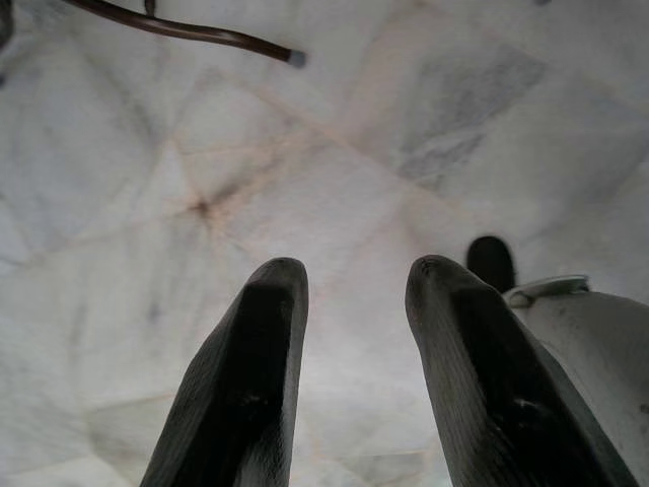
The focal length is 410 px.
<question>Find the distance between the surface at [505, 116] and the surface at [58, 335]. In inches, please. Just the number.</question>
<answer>37.1</answer>
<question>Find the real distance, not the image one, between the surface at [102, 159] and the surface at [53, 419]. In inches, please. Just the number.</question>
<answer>21.9</answer>
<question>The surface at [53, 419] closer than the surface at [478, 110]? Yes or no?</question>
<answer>no</answer>
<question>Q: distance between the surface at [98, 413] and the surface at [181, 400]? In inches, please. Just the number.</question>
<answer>37.3</answer>
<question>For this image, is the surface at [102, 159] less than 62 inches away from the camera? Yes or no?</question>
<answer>yes</answer>
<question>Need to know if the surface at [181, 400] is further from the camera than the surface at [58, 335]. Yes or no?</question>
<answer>no</answer>
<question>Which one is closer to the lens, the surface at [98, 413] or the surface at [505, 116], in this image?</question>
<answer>surface at [505, 116]</answer>
